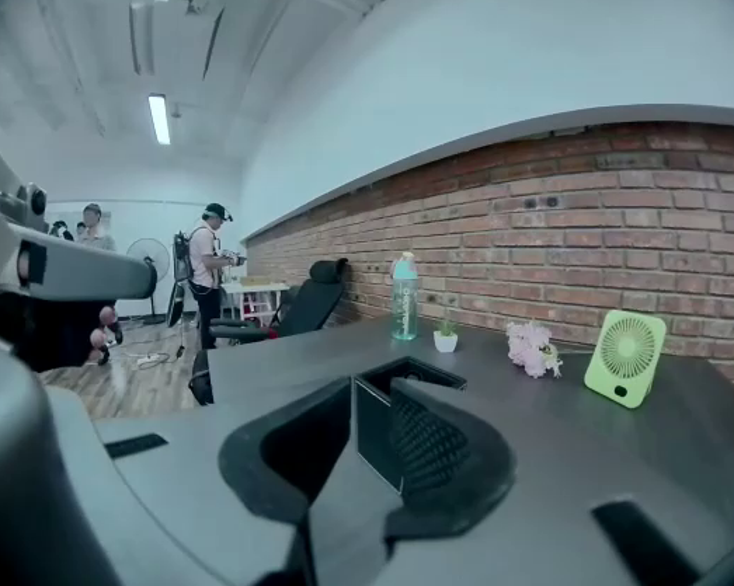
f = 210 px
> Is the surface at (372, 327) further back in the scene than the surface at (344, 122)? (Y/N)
N.
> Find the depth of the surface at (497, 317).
70.8 cm.
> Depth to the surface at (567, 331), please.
Around 52.4 cm.
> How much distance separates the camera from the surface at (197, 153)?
Its depth is about 304.4 cm.
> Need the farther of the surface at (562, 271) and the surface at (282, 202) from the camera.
The surface at (282, 202) sits farther back.
